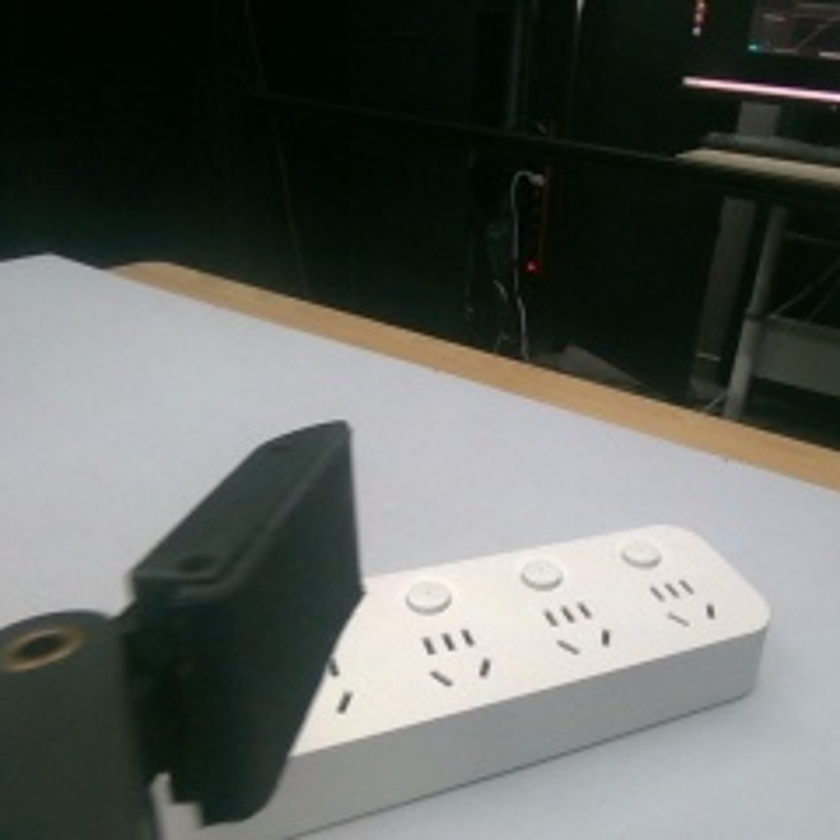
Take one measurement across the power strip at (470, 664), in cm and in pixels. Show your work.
Real size ≈ 7.2 cm
Opposite edges: (441, 568), (503, 772)
Size in pixels = sqrt((503 - 441)^2 + (772 - 568)^2) = 213 px
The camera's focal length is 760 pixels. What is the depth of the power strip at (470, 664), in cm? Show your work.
Distance = focal length * real size / size in pixels = 760 * 7.2 / 213 = 25.7 cm
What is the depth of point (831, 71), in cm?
157.8
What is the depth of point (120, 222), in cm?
135.2
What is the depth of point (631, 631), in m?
0.254
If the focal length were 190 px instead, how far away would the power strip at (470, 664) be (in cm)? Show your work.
Distance = focal length * real size / size in pixels = 190 * 7.2 / 213 = 6.4 cm
